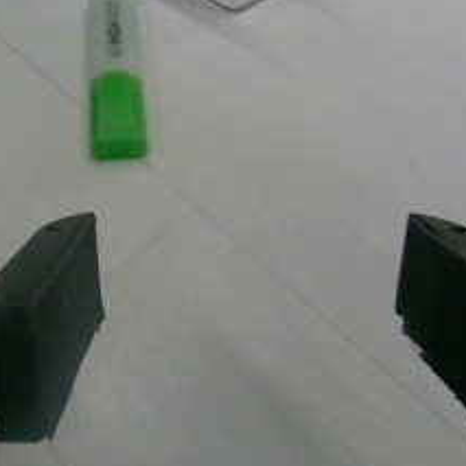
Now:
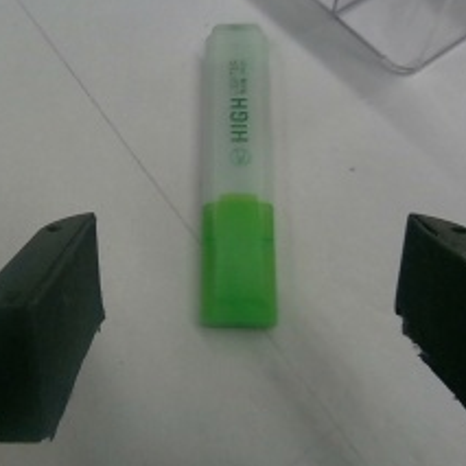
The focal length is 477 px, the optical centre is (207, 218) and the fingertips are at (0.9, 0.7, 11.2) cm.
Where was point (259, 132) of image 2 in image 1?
[129, 40]
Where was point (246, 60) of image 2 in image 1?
[117, 0]
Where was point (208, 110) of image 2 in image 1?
[92, 32]
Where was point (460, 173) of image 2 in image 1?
[279, 66]
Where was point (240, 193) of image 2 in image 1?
[115, 71]
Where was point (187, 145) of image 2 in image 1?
[77, 60]
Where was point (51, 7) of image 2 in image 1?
out of view
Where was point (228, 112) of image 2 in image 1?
[105, 28]
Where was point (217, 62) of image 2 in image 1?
[96, 2]
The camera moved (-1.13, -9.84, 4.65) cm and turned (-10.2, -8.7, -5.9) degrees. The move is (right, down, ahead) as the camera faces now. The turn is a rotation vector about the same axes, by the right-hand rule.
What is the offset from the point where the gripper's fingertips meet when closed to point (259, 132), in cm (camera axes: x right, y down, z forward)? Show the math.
Match in image 1: (129, 40)
Lens distortion: small
With the camera's turn undone = (129, 40) rotated by (10.2, 8.7, 5.9) degrees = (223, -66)
Parallax in y = -66 − 132 = -198 px
Pixels from centre = -66 − 218 = -284 px
Depth = (focal length × move down − pixels from centre × move ahead) / parallax = (477 × (-9.84) − (-284) × 4.65) / (-198) = (-4693.68 − (-1320.6)) / (-198) = -3373.08 / (-198) = 17.0 cm
Right of the camera = (x − centre x) × depth / focal length = (259 − 207) × 17.0 / 477 = 1.9 cm
Down from the camera = (y − centre y) × depth / focal length = (132 − 218) × 17.0 / 477 = -3.1 cm
Offset = (right, down, depth) − fingertips = (1.9, -3.1, 17.0) − (0.9, 0.7, 11.2) = (1.0, -3.8, 5.8) cm
Between the fingers? no
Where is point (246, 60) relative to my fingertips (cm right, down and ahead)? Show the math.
Match in image 1: (117, 0)
Lens distortion: small
With the camera's turn undone = (117, 0) rotated by (10.2, 8.7, 5.9) degrees = (214, -114)
Parallax in y = -114 − 60 = -174 px
Pixels from centre = -114 − 218 = -332 px
Depth = (focal length × move down − pixels from centre × move ahead) / parallax = (477 × (-9.84) − (-332) × 4.65) / (-174) = (-4693.68 − (-1543.8)) / (-174) = -3149.88 / (-174) = 18.1 cm
Right of the camera = (x − centre x) × depth / focal length = (246 − 207) × 18.1 / 477 = 1.5 cm
Down from the camera = (y − centre y) × depth / focal length = (60 − 218) × 18.1 / 477 = -6.0 cm
Offset = (right, down, depth) − fingertips = (1.5, -6.0, 18.1) − (0.9, 0.7, 11.2) = (0.6, -6.7, 6.9) cm
Between the fingers? no
